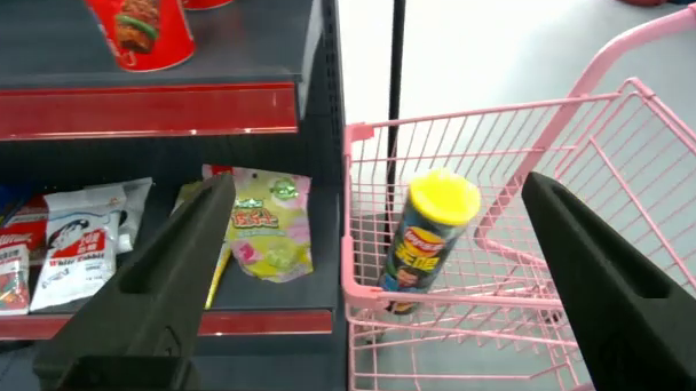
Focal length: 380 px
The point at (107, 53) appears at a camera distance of 0.35 m.
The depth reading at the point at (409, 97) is 2.01 m.
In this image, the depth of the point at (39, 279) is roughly 0.66 m.
